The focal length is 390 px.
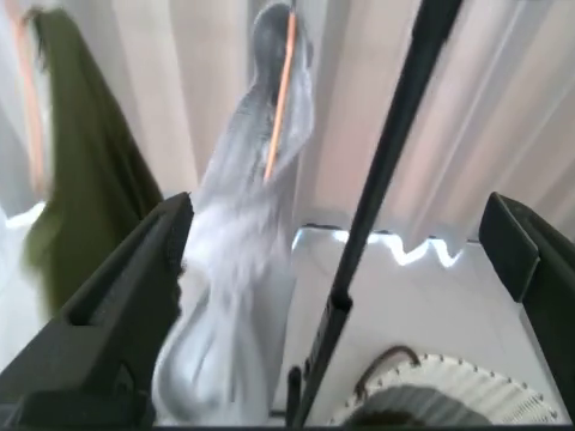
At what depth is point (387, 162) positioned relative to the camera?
1.059 feet

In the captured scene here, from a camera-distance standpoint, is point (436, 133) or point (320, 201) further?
point (320, 201)

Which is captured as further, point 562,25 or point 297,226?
point 297,226

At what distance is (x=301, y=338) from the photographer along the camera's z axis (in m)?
1.22

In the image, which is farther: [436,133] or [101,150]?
[436,133]

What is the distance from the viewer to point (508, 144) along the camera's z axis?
1.13 meters

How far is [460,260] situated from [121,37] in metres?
1.37

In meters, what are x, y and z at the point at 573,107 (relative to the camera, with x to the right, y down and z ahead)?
(0.813, -0.309, 1.046)

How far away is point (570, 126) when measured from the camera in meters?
1.10

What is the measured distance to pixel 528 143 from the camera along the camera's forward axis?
111.6 cm

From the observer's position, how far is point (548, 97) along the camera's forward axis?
3.281 feet

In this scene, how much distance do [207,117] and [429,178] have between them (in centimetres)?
73.7

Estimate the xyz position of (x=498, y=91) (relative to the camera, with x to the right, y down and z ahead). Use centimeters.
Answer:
(55.2, -32.4, 97.5)

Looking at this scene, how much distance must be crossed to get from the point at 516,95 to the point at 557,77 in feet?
0.33

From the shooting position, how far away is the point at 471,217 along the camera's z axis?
54.38 inches

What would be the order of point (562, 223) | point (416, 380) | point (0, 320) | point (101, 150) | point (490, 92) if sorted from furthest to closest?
point (562, 223)
point (0, 320)
point (490, 92)
point (416, 380)
point (101, 150)

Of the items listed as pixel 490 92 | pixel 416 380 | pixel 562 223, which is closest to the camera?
pixel 416 380

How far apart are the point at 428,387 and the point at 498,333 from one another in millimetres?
666

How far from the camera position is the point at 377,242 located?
59.66 inches

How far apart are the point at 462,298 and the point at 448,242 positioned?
23.0cm

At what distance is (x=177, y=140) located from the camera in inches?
48.82

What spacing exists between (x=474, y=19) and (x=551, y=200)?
0.82 meters

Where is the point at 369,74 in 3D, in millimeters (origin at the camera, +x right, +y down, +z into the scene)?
(214, -366, 996)
